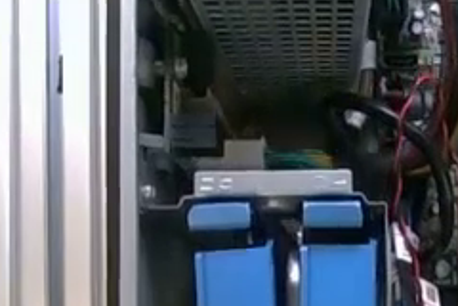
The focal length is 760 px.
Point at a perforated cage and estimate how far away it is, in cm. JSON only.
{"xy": [292, 37], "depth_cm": 25.2}
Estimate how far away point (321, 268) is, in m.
0.212
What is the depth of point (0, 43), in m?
0.366
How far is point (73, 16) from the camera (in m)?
0.369
